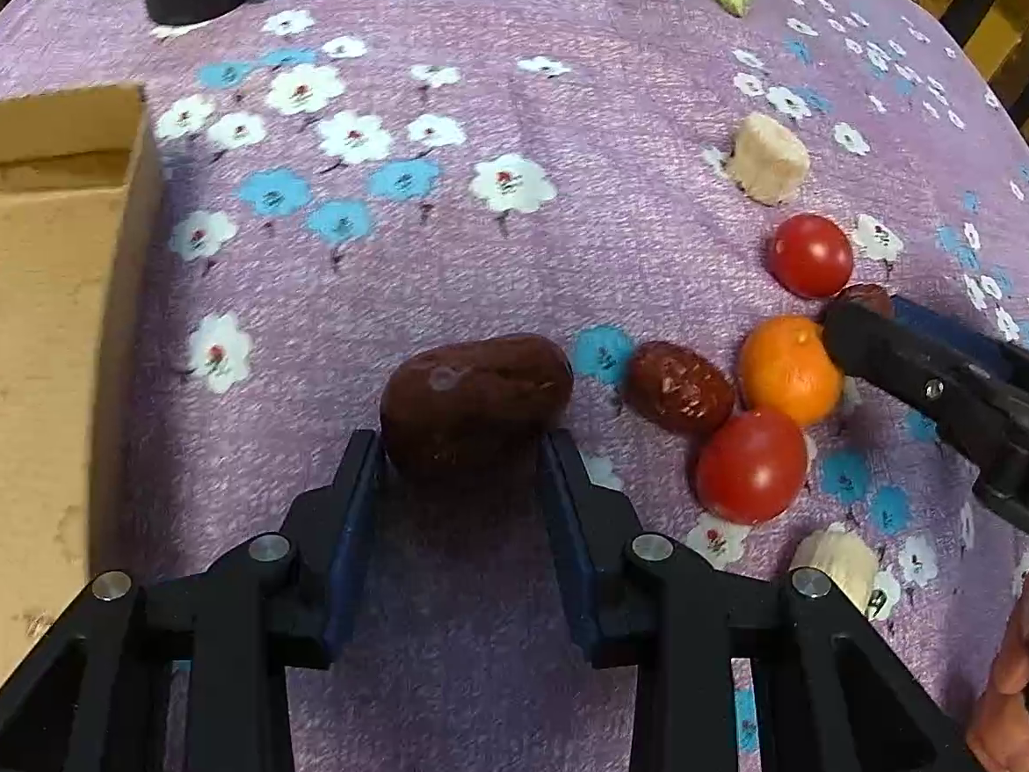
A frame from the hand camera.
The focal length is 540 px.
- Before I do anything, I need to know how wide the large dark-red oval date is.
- Somewhere near 1.1 inches.
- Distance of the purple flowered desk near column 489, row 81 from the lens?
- 7.7 inches, roughly.
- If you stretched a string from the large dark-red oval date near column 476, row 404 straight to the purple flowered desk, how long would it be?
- About 5.4 inches apart.
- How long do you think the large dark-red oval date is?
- It measures roughly 1.7 inches.
